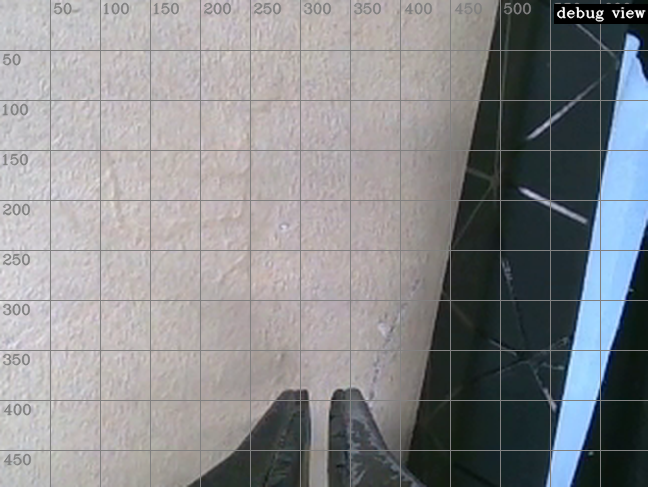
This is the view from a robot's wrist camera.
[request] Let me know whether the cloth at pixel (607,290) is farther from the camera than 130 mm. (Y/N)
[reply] Y
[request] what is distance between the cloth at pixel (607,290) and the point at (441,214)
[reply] 45 mm or so.
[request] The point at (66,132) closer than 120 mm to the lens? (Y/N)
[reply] N
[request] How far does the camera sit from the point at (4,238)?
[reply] About 160 mm from the camera.
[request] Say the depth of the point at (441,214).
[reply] Depth: 179 mm.
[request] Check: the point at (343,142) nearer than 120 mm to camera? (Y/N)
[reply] N
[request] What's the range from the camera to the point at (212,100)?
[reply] Around 169 mm.
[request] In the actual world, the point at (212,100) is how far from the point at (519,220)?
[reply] Close to 70 mm.
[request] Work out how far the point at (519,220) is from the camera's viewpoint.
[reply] It's roughly 151 mm from the lens.
